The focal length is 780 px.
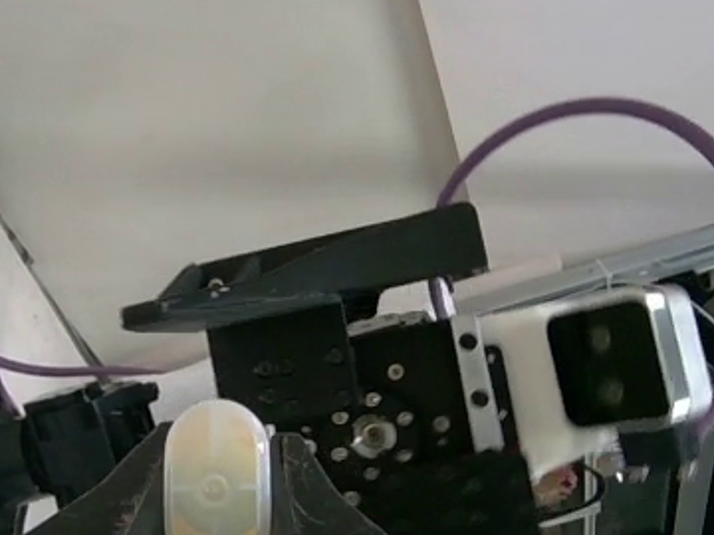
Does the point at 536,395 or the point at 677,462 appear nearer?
the point at 677,462

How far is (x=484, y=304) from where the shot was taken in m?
0.810

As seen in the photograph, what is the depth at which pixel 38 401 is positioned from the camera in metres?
0.507

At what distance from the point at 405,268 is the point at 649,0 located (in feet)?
1.879

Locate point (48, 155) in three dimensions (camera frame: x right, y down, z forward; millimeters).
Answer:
(-301, -110, 741)

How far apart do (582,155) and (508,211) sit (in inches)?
3.32

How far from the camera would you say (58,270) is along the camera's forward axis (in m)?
0.817

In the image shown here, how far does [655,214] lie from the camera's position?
2.773 ft

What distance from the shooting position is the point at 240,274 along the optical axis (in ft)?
0.863

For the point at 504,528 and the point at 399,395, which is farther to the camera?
the point at 399,395

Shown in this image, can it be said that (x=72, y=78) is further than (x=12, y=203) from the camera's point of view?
No

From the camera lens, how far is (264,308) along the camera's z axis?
0.777 ft

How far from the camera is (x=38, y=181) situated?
2.477 feet

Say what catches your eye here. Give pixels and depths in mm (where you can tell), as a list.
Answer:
- black mounting plate (389,446): 276 mm
- purple cable (594,107)

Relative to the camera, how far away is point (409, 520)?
0.848 feet

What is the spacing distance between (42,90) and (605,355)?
0.608 metres

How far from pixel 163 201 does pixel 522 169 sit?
359mm

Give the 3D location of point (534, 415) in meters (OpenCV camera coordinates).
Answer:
(0.061, 0.052, 0.275)
